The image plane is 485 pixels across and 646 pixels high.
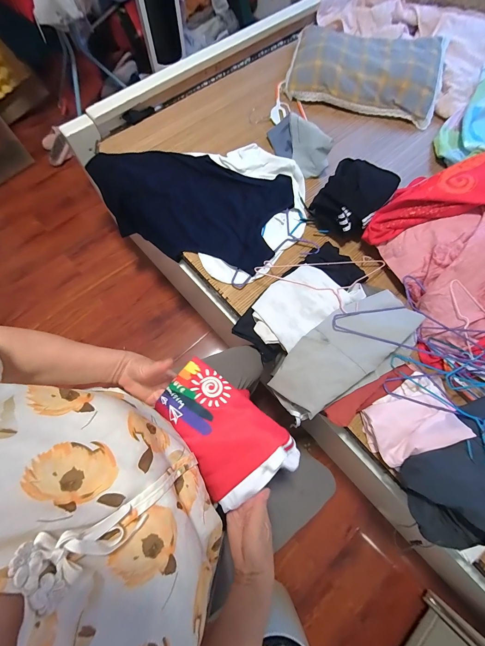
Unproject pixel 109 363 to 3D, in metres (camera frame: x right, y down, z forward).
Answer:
(-0.219, 0.067, 0.437)

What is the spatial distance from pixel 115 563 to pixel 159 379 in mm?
252

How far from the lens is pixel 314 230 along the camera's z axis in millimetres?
801

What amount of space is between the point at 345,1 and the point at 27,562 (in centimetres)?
182.9

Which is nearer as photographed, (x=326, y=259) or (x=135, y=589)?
(x=135, y=589)

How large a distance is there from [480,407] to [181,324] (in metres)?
0.984

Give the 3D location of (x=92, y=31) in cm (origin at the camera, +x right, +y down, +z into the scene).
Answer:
(-75.4, -146.8, 133.6)

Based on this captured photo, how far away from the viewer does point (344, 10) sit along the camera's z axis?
109.2cm

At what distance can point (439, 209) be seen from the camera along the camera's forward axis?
0.675 meters

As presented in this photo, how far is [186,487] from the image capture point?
0.341m

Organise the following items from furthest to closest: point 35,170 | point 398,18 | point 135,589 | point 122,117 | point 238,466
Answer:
point 35,170 → point 398,18 → point 122,117 → point 238,466 → point 135,589

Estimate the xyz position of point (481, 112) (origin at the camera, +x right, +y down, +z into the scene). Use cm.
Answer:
(83.0, -73.3, 92.3)

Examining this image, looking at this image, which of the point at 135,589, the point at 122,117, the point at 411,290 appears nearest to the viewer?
the point at 135,589

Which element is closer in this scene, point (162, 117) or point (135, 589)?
point (135, 589)

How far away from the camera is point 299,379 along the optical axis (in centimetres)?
57.6

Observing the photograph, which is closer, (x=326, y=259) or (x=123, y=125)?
(x=326, y=259)

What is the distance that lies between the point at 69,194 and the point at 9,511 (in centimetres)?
150.4

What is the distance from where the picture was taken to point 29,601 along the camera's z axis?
170 millimetres

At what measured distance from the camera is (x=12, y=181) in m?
1.274

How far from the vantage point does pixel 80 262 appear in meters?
1.197

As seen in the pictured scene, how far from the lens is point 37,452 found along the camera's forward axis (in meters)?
0.226

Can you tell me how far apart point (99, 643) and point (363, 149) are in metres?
1.233

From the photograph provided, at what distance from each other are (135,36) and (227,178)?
1.286 m
